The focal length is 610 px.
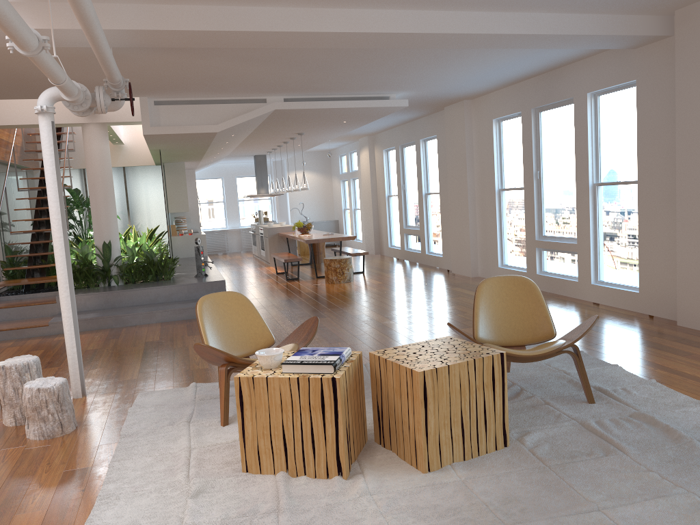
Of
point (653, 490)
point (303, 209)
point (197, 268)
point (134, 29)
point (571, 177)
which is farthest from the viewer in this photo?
point (303, 209)

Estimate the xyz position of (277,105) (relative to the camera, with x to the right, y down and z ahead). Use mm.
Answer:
(-918, -1978, 7644)

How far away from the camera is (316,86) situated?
7.25m

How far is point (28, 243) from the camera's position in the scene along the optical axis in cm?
884

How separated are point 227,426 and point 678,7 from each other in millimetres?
4999

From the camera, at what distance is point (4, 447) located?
12.1ft

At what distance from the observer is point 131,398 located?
4.48m

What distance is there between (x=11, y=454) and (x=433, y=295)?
547 centimetres

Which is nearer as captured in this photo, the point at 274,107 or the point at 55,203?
the point at 55,203

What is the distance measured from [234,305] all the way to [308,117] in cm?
474

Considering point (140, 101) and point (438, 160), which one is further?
point (438, 160)

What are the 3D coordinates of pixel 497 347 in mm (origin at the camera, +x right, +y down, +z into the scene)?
(913, 525, 3740)

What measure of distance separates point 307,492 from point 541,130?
20.2 ft

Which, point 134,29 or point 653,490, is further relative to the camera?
point 134,29

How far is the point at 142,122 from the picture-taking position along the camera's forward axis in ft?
23.7

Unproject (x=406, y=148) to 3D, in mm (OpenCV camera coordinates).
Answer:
(1123, -2267, 12074)

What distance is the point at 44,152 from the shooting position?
4357 millimetres

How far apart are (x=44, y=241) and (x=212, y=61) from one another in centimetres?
482

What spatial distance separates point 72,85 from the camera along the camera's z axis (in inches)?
162

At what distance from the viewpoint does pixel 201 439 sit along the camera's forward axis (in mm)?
3576

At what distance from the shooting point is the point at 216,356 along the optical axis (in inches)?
151

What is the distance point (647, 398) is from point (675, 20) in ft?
11.4

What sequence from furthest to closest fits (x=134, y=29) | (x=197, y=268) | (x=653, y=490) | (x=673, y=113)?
(x=197, y=268) > (x=673, y=113) > (x=134, y=29) > (x=653, y=490)
